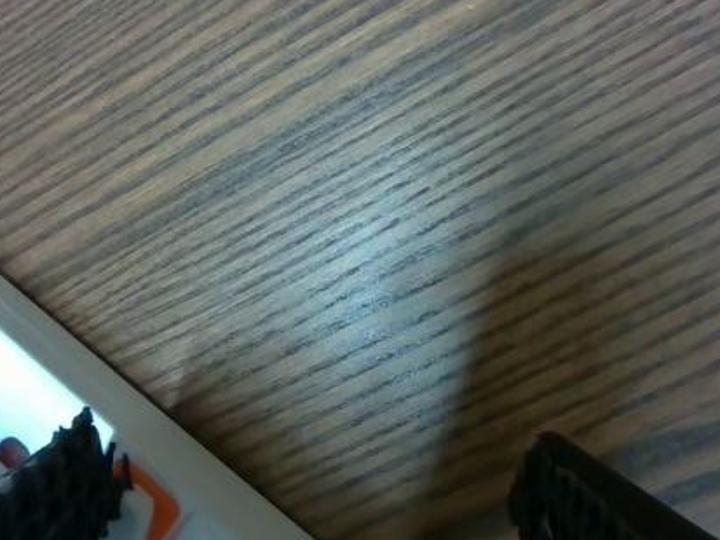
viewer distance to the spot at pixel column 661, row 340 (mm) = 109
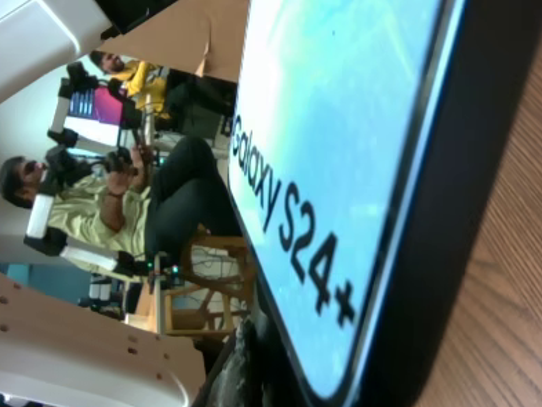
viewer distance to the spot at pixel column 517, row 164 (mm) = 280
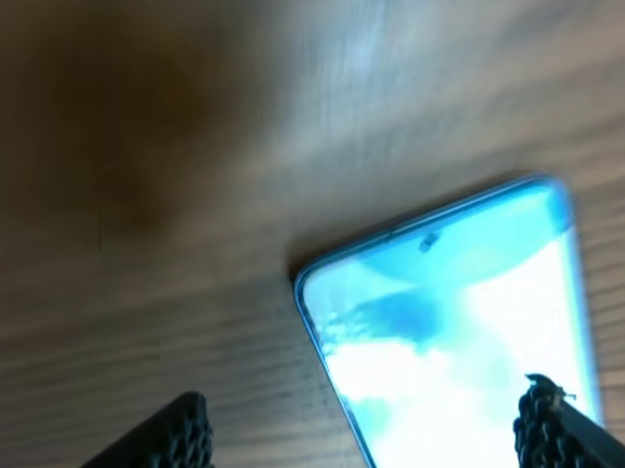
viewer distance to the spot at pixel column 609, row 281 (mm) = 141
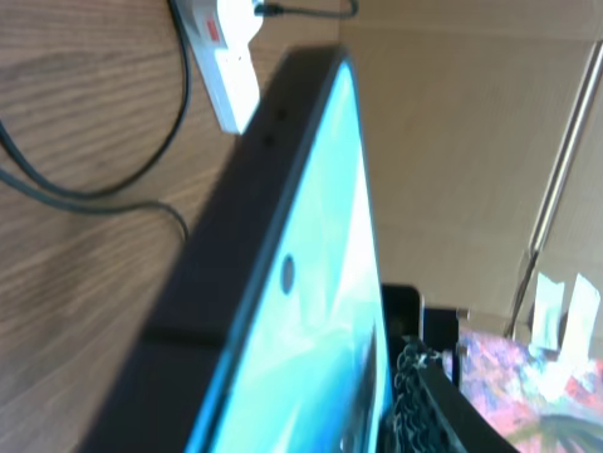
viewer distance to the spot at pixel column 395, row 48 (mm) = 752
